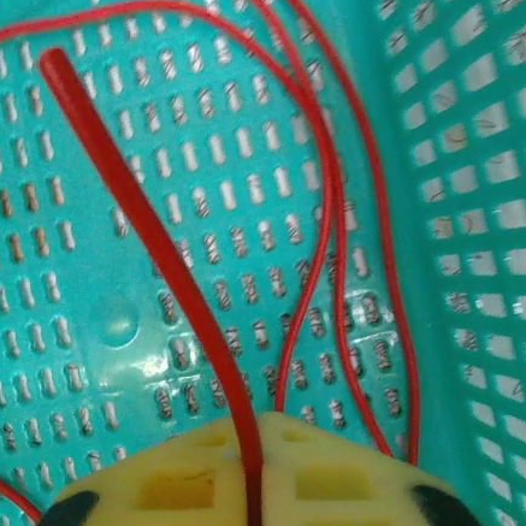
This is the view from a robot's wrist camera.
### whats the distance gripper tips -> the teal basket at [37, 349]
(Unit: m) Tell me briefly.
0.094 metres from the fingertips.

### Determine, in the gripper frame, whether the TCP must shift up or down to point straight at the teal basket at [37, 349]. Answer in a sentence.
It's down in the gripper's frame.

